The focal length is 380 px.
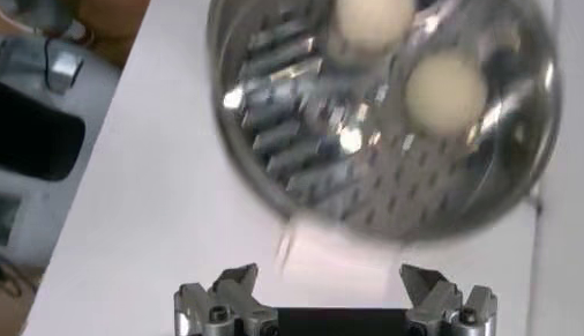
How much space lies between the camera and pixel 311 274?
0.28 m

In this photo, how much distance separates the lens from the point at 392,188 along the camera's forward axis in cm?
35.2

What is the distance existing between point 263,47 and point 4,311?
120.6cm

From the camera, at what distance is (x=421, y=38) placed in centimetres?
39.1

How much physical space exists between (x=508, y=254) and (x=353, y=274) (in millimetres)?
335

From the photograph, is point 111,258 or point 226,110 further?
point 111,258

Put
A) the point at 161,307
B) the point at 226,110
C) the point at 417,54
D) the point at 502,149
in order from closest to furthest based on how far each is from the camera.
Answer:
the point at 226,110 → the point at 502,149 → the point at 417,54 → the point at 161,307

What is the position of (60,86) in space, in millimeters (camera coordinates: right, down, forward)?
(-598, -211, 1028)

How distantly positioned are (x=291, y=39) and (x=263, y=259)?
0.826ft

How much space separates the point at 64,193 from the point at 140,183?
59.1cm

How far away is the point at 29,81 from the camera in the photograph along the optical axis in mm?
1014

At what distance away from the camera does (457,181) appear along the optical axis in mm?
360

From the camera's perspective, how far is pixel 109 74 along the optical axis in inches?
41.08

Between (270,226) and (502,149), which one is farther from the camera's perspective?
(270,226)

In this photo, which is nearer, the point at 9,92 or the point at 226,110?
the point at 226,110

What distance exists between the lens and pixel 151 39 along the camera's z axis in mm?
515

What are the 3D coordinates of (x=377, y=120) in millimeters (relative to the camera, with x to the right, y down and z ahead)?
(83, -45, 365)

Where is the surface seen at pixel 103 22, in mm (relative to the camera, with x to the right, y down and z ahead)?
(-612, -472, 1296)

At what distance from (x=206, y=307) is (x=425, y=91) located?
0.28 metres

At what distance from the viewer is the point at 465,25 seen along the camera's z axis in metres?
0.39

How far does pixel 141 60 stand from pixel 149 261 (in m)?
0.25

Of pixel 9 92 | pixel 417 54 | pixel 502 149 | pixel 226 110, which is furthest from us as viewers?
pixel 9 92

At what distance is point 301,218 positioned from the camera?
275mm
